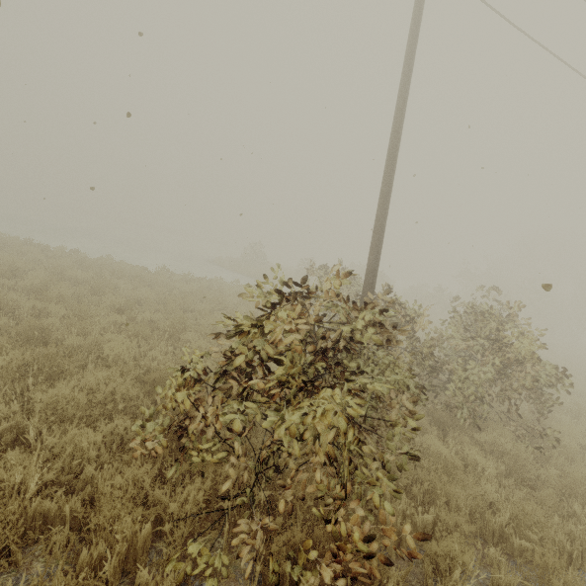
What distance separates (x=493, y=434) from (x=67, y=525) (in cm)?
657

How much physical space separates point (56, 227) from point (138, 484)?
32.4m

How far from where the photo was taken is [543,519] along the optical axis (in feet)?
13.6

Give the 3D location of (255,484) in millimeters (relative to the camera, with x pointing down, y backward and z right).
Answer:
(2121, -3541, -418)

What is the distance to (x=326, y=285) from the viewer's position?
11.2 feet

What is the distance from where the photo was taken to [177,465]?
3.54 metres

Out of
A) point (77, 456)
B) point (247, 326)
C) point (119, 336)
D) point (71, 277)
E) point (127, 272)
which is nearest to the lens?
point (247, 326)

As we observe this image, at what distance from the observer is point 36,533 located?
294 cm

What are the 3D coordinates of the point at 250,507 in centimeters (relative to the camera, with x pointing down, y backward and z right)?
(241, -361, -48)

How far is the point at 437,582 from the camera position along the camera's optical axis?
331cm

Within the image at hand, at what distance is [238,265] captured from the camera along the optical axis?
91.4 feet

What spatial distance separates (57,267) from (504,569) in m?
13.4

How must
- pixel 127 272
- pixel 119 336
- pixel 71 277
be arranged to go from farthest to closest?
pixel 127 272 > pixel 71 277 > pixel 119 336

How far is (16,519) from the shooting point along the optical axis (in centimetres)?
285

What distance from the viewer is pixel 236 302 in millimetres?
12724

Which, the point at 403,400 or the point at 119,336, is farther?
the point at 119,336

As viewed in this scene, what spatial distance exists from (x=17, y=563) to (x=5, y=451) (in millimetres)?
1731

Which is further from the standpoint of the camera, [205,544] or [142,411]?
[142,411]

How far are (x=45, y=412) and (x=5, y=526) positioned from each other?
1888 mm

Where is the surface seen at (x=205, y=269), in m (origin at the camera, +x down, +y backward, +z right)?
(-1.89, -24.81, -6.93)

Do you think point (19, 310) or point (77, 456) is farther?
point (19, 310)

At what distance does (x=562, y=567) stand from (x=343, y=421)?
10.5 feet
